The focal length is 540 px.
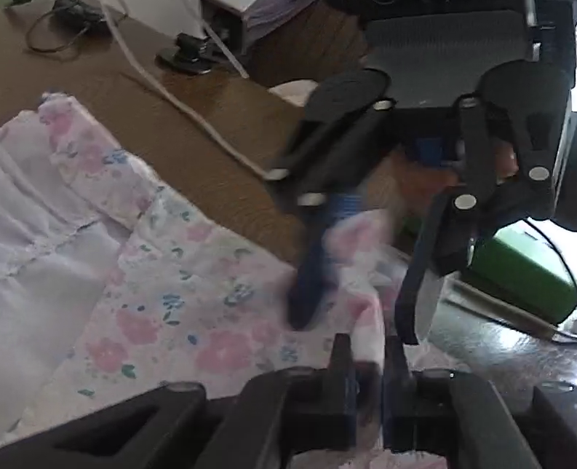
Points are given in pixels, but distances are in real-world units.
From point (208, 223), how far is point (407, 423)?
0.218m

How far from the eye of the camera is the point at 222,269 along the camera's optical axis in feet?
0.893

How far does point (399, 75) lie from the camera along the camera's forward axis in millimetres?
249

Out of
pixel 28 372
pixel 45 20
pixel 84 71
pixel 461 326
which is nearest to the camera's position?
pixel 28 372

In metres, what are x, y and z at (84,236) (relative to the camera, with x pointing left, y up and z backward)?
(0.102, -0.001, -0.256)

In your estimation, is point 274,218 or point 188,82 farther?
point 188,82

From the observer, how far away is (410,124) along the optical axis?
9.11 inches

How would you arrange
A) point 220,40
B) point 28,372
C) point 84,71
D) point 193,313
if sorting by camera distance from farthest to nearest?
1. point 220,40
2. point 84,71
3. point 193,313
4. point 28,372

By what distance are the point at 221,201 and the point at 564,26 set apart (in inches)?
9.19

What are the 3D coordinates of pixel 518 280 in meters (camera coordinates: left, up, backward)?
(-0.181, -0.038, -0.402)

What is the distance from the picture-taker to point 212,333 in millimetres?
240

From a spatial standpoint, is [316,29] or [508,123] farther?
[316,29]

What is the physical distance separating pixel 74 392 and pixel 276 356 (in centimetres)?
9.3

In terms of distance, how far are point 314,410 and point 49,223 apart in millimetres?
201

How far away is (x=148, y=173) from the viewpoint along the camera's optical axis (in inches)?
11.62

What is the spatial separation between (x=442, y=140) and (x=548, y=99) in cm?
5.3

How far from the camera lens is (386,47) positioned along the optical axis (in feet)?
0.884

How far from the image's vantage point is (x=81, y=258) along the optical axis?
0.244 m

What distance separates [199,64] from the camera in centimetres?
53.3

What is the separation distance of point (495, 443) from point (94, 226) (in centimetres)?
23.2

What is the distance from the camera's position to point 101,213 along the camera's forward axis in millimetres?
269

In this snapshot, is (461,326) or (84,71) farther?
(84,71)

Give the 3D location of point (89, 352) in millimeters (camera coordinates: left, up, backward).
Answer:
(81, -47, -205)
